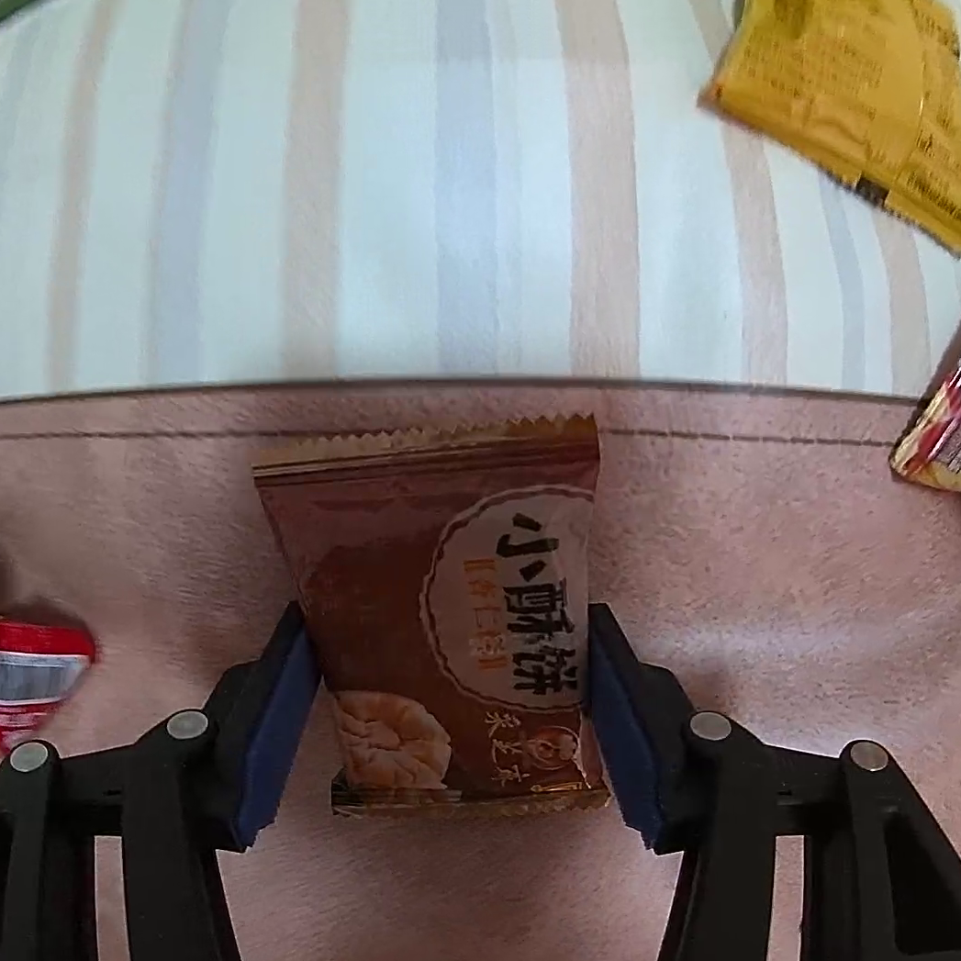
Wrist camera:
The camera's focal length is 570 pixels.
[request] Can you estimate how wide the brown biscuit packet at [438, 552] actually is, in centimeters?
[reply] 5.0 cm
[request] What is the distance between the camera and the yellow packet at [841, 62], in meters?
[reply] 0.091 m
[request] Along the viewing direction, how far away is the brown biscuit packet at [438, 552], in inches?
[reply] 3.6 in
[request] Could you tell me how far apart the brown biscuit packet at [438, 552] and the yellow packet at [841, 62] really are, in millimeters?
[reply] 160 mm
